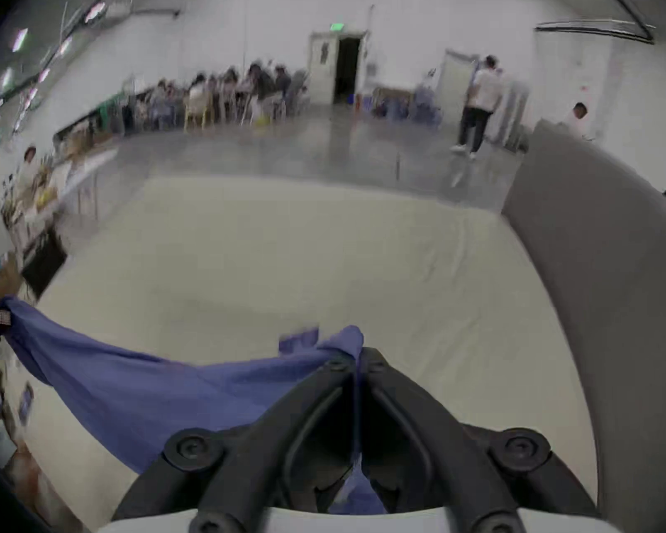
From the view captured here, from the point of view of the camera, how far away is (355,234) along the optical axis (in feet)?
2.597

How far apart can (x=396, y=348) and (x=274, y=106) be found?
4.835 m

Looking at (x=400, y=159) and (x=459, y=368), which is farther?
(x=400, y=159)

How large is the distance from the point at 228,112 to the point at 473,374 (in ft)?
19.604

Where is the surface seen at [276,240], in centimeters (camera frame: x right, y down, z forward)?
(-18.4, -8.2, 75.7)

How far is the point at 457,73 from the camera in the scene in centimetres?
425.2

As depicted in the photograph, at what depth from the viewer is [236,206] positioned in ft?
2.977

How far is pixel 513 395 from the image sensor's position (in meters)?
0.391

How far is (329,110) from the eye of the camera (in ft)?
18.536

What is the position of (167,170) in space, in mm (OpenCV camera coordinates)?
(-2310, -1253, 2565)

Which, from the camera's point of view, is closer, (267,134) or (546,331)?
(546,331)

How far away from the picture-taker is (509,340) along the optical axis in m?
0.496

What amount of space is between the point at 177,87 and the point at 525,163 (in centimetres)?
956.2

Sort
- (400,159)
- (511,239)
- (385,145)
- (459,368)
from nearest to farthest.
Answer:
1. (459,368)
2. (511,239)
3. (400,159)
4. (385,145)

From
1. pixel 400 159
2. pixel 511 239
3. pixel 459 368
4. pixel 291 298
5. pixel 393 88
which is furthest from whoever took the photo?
pixel 393 88

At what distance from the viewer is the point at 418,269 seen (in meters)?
0.681

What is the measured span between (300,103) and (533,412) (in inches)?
237.55

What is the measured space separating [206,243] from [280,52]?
23.267 ft

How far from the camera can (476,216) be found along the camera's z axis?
0.920 metres

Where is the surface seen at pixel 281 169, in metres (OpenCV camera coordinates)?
(-0.577, -1.052, 2.421)

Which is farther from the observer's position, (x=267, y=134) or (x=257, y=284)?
(x=267, y=134)

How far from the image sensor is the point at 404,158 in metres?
2.972

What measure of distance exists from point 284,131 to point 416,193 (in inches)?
114.95
